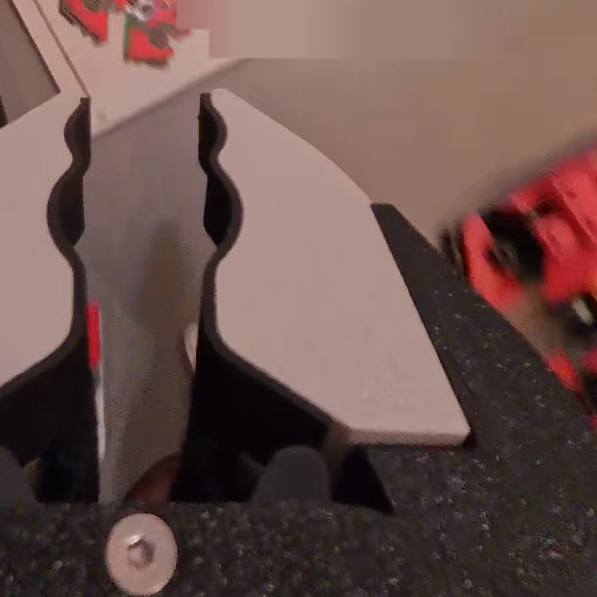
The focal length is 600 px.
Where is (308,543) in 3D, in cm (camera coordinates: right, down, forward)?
(0.0, 1.9, 5.9)

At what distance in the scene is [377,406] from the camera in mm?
74

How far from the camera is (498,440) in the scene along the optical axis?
0.074 m

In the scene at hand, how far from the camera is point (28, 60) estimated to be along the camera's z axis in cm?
16.0

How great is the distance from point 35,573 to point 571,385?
0.511 ft

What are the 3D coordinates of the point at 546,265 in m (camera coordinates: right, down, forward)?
(0.059, -0.012, 0.173)

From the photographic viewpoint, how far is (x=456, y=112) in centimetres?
18.6

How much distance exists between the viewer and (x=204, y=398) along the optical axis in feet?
0.268

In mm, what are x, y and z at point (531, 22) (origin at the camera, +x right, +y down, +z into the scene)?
(70, -86, 190)

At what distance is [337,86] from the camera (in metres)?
0.179

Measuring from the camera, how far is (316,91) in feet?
0.582

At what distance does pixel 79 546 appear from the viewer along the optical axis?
0.054m

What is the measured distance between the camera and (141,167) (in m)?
0.168
